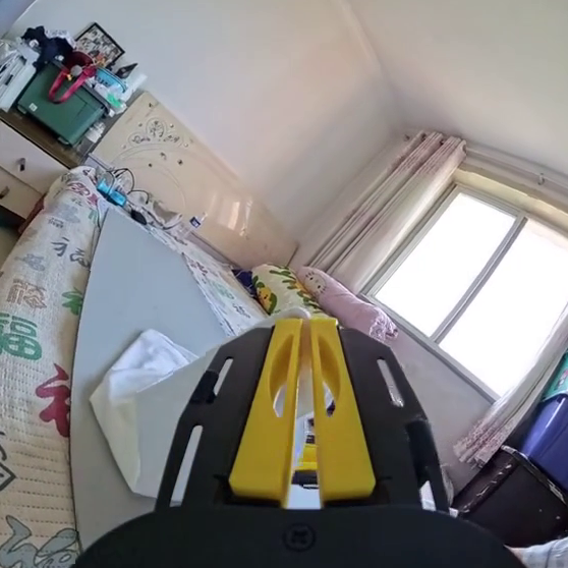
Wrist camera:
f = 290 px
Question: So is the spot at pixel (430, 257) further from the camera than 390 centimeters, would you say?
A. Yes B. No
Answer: B

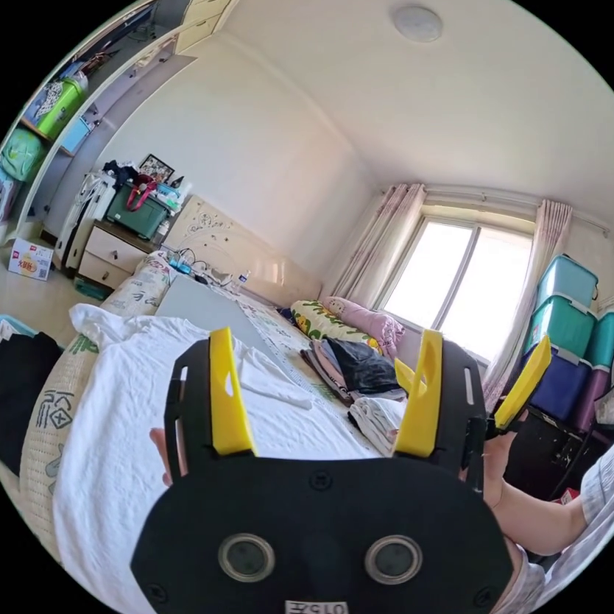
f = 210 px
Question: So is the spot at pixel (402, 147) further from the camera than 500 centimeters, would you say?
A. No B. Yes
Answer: A

